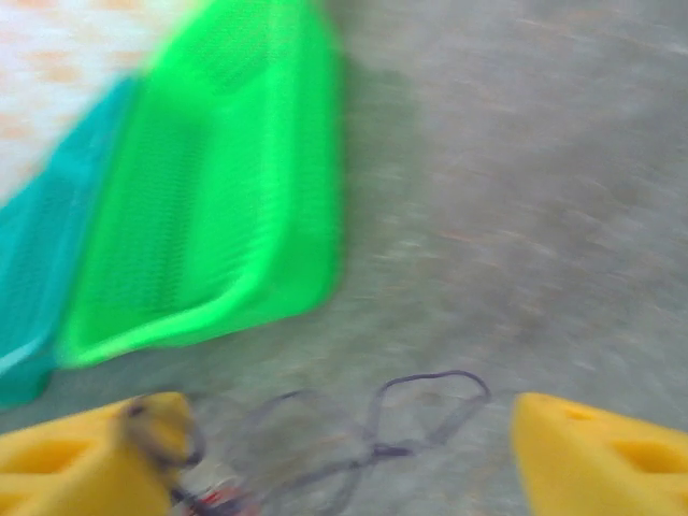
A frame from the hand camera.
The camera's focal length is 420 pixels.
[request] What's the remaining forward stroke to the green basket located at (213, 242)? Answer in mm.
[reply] 321 millimeters.
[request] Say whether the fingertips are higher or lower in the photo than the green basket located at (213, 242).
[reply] Lower.
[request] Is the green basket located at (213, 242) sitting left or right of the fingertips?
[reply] Left.
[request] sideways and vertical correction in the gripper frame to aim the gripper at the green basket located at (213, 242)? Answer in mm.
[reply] Left 138 millimeters, down 103 millimeters.
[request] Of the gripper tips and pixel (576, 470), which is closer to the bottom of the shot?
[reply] Pixel (576, 470).
